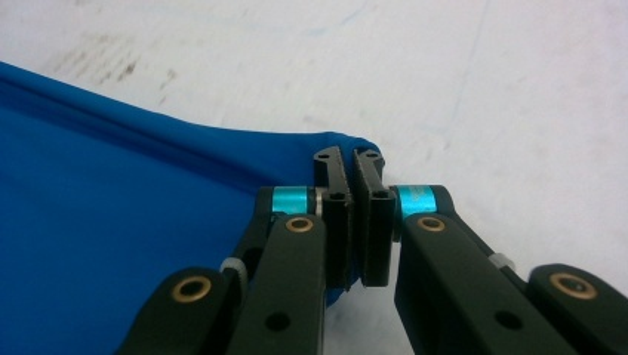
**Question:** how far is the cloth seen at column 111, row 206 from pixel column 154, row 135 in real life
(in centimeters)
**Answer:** Best guess: 3.8 centimetres.

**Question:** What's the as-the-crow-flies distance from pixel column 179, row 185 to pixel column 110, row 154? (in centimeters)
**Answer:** 5.1 centimetres or so.

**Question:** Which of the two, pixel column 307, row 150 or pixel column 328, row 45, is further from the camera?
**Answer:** Pixel column 328, row 45 is further.

